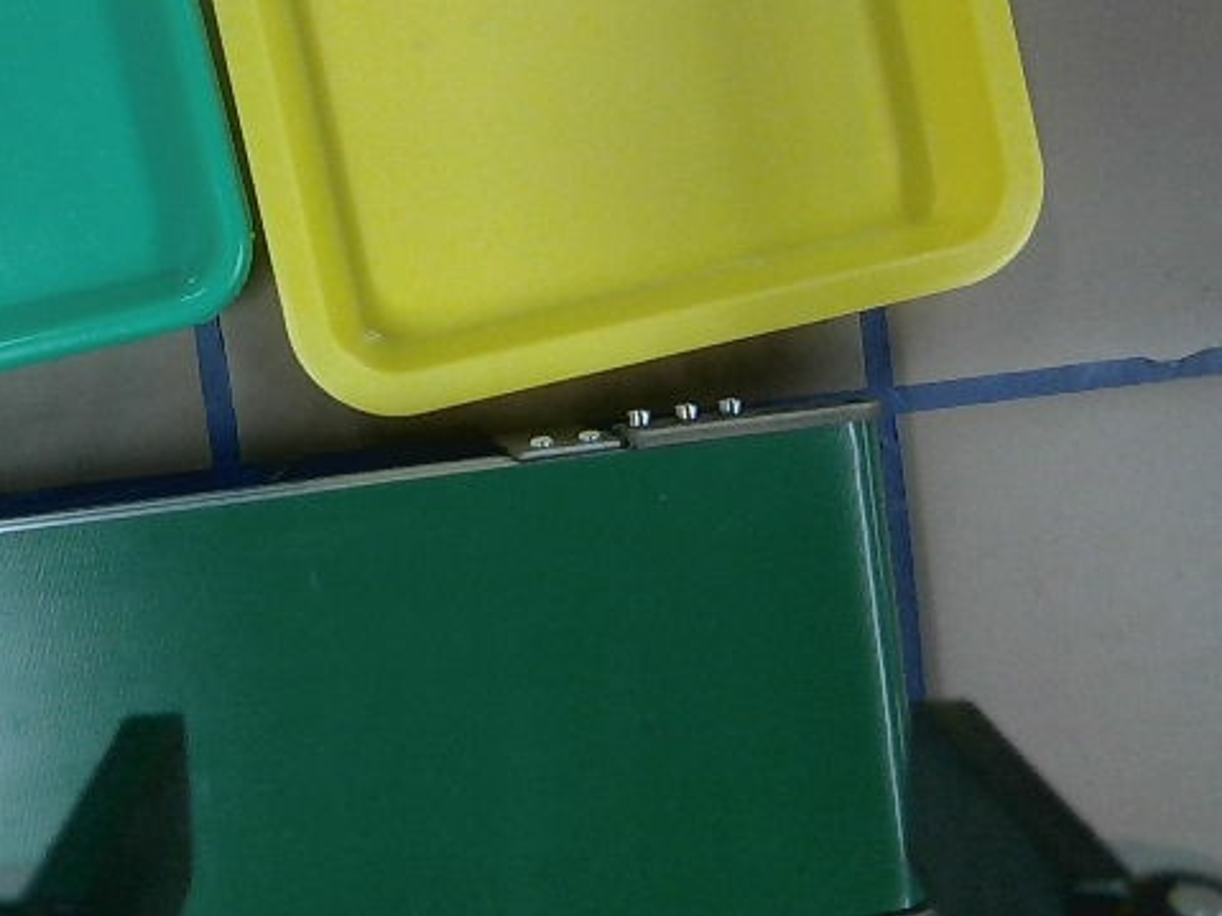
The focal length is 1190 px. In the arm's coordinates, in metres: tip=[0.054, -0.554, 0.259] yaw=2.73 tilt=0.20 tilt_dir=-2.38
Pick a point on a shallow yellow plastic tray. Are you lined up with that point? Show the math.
Shallow yellow plastic tray: pixel (613, 1)
Spot straight below the gripper: (445, 551)
Error right in the picture ≈ 0.067 m
Error up in the picture ≈ 0.184 m
Picture right, in the arm's axes = (cos(yaw), sin(yaw)) = (cos(2.73), sin(2.73)) = (-0.916, 0.400)
Picture up, in the arm's axes = (-sin(yaw), cos(yaw)) = (-0.400, -0.916)
Move = error right × picture right + error up × picture up = 0.067 × (-0.916, 0.400) + 0.184 × (-0.400, -0.916) = (-0.135, -0.142) m
Goal = tip + move = (0.054, -0.554) + (-0.135, -0.142) = (-0.081, -0.696) m
Distance to move = √((-0.135)² + (-0.142)²) = 0.196 m
Lined up (within 0.02 m)? 0.196 ≥ 0.02, so no
